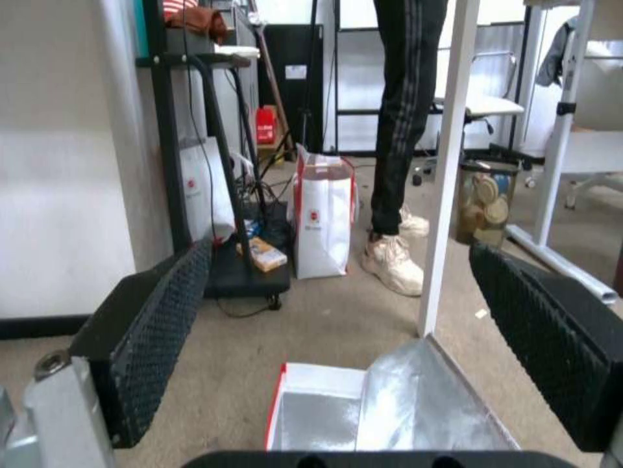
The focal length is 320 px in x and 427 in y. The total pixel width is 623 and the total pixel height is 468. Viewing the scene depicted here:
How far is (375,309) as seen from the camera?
3.327 feet

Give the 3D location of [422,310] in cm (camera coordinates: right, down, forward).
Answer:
(30.2, 15.4, 86.4)

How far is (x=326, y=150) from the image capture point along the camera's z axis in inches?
112.40

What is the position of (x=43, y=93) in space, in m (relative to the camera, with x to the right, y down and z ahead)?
(-0.622, -0.247, 0.723)

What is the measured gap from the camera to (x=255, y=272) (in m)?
1.019

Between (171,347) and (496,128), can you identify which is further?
(496,128)

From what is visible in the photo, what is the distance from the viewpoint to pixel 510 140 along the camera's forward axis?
2.697 metres

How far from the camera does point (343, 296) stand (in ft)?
3.498

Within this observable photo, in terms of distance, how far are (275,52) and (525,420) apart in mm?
2520

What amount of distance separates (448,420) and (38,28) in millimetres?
964

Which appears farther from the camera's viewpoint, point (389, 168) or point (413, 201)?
point (413, 201)

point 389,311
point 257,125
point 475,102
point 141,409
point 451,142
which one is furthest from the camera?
point 257,125

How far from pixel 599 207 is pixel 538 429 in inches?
69.02

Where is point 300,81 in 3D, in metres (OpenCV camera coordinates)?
(-0.096, -0.980, 2.666)

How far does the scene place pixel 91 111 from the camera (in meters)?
0.742

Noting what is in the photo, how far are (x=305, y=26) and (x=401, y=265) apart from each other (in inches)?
78.49

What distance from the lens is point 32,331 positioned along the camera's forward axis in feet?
2.907

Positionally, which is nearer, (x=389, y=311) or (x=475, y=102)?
(x=389, y=311)

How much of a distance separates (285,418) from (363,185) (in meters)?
1.929

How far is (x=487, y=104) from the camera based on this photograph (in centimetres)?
190.6

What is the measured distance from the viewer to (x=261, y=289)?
0.968 m

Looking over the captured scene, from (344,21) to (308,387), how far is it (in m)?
2.436

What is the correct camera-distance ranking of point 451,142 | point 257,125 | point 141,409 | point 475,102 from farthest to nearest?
point 257,125
point 475,102
point 451,142
point 141,409
